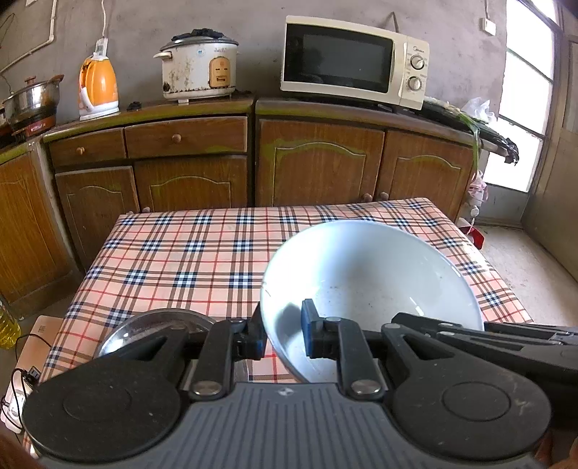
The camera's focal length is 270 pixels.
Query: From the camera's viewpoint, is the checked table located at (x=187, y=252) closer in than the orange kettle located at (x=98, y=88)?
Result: Yes
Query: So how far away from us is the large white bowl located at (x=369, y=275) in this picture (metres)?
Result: 0.185 metres
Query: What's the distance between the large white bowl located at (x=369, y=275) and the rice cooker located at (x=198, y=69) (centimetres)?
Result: 84.0 centimetres
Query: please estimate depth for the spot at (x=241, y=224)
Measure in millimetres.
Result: 606 millimetres
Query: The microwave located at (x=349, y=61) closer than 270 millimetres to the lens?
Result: No
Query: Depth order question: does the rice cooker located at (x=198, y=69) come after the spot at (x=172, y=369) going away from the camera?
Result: Yes
